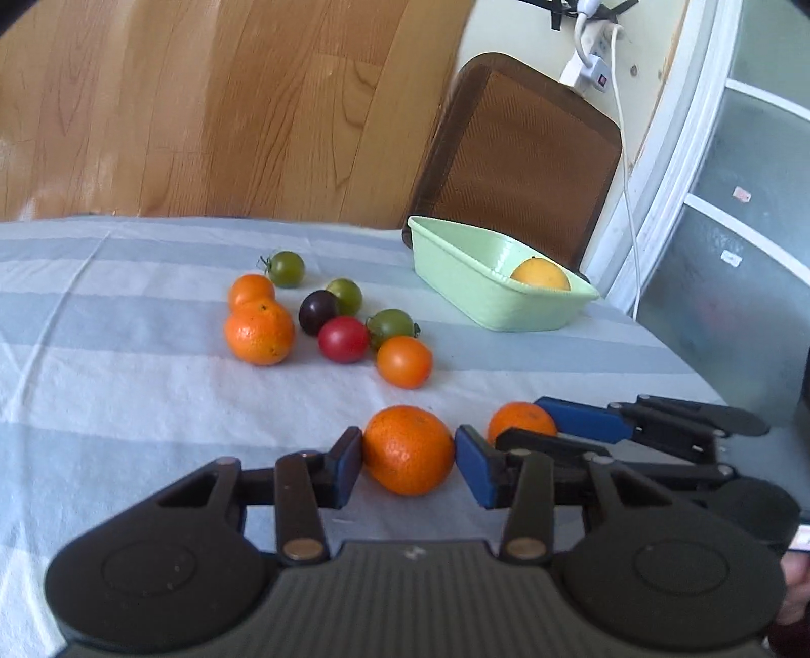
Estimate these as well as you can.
Query: Suppose you list the objects from nearest to farthest relative to the camera. Is the single yellow-orange fruit at <539, 275> listed earlier than the orange tomato at <404, 362>?
Options: no | yes
Result: no
Query: Moving the orange tomato at <404, 362> only sideways to close the gap with the single yellow-orange fruit at <539, 275>, does it go right or left?
Options: right | left
Result: right
Query: Compared with the red tomato at <343, 339>, does the single yellow-orange fruit at <539, 275> need the focus ring turned more toward minimum focus?
Options: no | yes
Result: no
